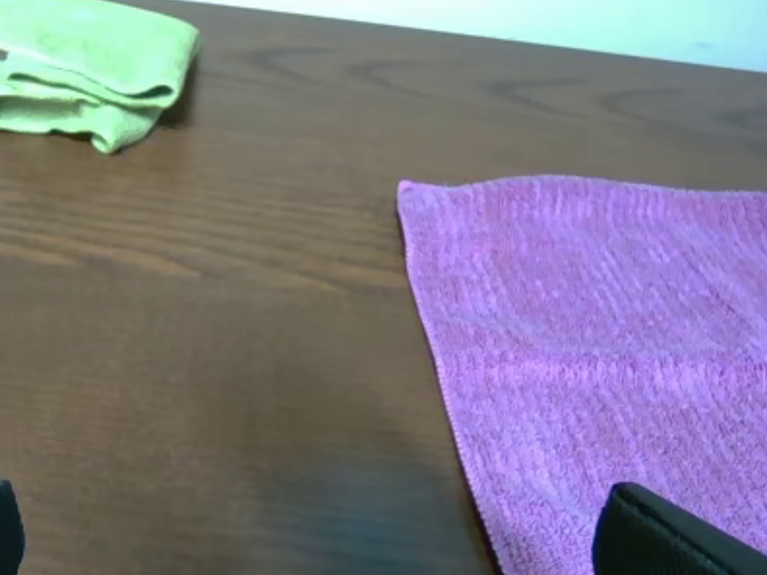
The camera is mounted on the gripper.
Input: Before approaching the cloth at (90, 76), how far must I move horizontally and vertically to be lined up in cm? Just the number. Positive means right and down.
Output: -12.7, -2.4
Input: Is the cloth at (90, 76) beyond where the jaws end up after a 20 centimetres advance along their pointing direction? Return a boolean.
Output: True
